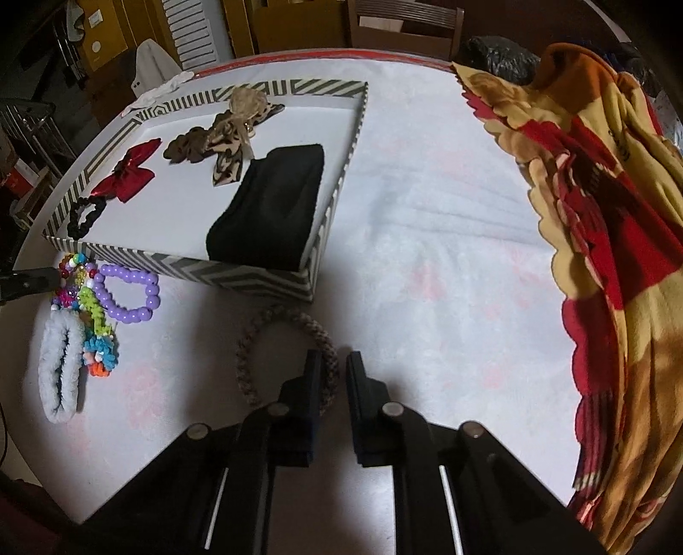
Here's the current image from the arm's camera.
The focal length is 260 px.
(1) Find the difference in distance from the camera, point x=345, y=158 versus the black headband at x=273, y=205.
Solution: 2.7 in
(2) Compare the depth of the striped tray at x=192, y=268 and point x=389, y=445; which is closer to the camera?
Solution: point x=389, y=445
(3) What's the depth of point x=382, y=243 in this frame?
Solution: 6.2 in
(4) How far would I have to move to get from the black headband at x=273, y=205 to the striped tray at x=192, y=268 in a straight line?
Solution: 2.1 in
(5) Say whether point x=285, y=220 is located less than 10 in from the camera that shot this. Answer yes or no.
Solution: yes
